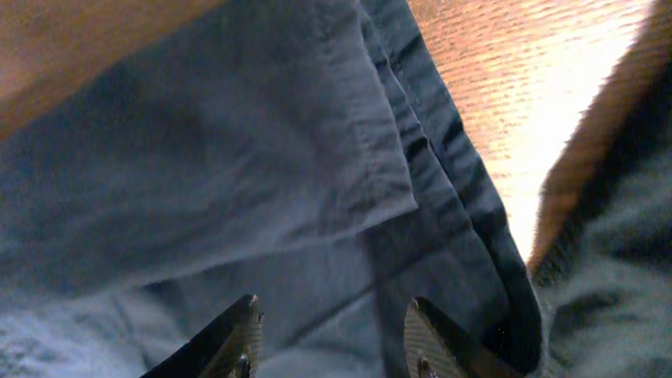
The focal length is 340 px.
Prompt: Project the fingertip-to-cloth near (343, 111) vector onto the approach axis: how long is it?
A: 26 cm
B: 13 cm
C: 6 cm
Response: C

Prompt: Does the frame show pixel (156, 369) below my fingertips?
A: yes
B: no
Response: A

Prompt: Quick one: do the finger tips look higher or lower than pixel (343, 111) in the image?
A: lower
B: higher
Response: A

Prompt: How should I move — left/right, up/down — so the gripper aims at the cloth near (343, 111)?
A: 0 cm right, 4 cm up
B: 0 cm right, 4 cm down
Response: A

